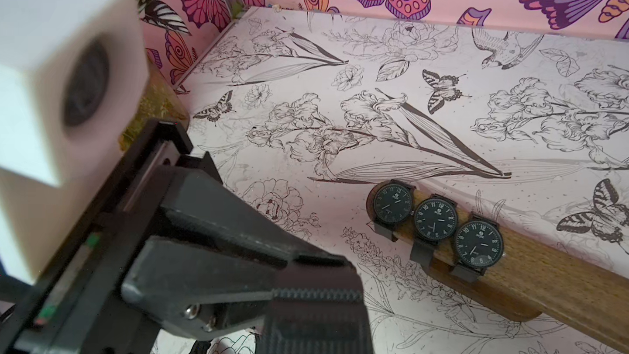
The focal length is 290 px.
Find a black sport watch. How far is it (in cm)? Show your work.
Position in the image: (476, 242)
Edges: (464, 280), (488, 220)
Span in the image = sqrt((488 - 464)^2 + (280 - 220)^2) = 65 px
True span ≈ 5.5 cm
Distance from the camera = focal length * true span / span in the image = 290 * 5.5 / 65 = 24.5 cm
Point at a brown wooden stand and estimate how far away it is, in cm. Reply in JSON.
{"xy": [537, 280], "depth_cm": 24.4}
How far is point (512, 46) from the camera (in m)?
0.485
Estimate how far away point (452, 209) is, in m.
0.276
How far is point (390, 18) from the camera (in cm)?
61.7
